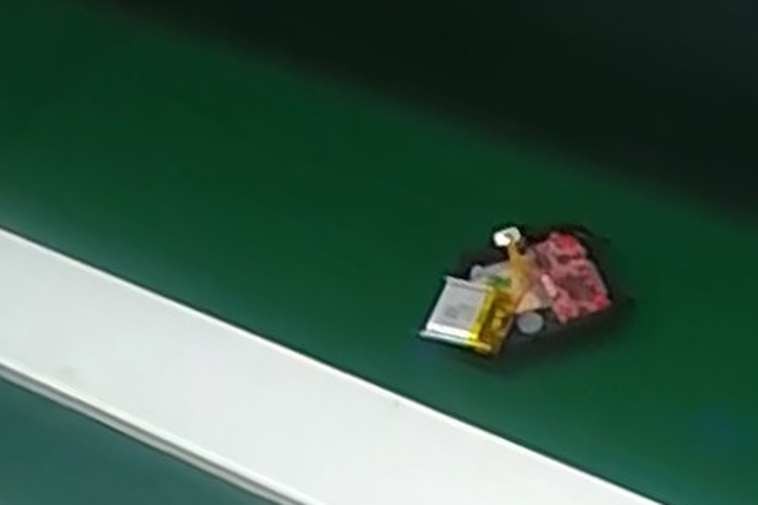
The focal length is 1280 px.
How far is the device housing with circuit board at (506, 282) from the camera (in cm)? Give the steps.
Opposite edges: (420, 334), (605, 271)
True size ≈ 5.5 cm
Apparent size = sqrt((605 - 420)^2 + (334 - 271)^2) = 195 px
Distance from the camera = focal length * true size / apparent size = 1280 * 5.5 / 195 = 36.1 cm
